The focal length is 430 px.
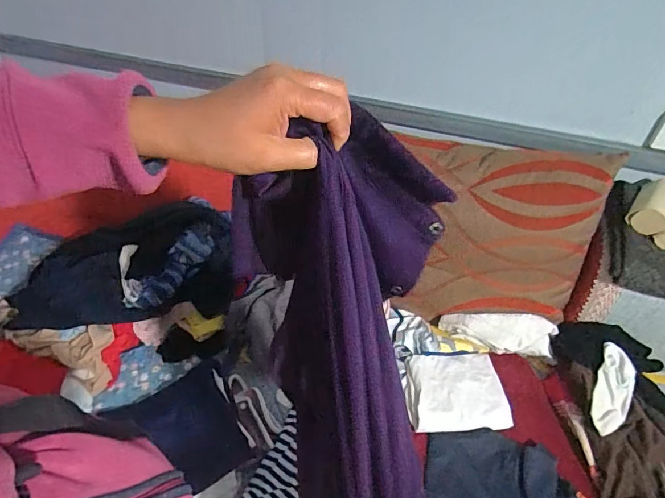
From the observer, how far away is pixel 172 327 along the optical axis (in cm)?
108.4

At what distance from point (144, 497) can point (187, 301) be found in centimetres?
77.0

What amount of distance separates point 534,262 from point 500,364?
0.259 m

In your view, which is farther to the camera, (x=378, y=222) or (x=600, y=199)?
(x=600, y=199)

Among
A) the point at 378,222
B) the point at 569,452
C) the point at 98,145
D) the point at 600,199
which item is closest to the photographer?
the point at 98,145

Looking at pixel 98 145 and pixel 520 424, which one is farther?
pixel 520 424

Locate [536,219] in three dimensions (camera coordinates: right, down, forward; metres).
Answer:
(0.481, -0.071, 1.023)

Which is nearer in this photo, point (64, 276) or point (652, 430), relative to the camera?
point (652, 430)

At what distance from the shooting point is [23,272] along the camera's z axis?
1.225m

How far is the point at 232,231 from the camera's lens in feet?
3.597

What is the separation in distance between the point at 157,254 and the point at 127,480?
76.5 centimetres

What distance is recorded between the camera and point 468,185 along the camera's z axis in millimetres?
1038

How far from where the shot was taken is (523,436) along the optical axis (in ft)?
3.016

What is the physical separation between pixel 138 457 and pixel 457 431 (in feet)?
2.449

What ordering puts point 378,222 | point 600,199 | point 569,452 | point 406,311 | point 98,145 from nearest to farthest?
point 98,145 < point 378,222 < point 569,452 < point 600,199 < point 406,311

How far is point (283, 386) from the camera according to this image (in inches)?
40.06

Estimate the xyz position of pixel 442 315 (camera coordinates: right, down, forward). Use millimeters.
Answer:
(295, 179, 1160)

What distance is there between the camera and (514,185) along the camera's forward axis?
40.46 inches

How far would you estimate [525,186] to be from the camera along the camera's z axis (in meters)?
1.023

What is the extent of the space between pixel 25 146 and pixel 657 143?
120.7 cm

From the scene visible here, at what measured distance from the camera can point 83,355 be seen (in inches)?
38.06

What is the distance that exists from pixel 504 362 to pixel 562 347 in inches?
5.48

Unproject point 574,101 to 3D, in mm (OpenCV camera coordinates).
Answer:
(586, -358, 1048)
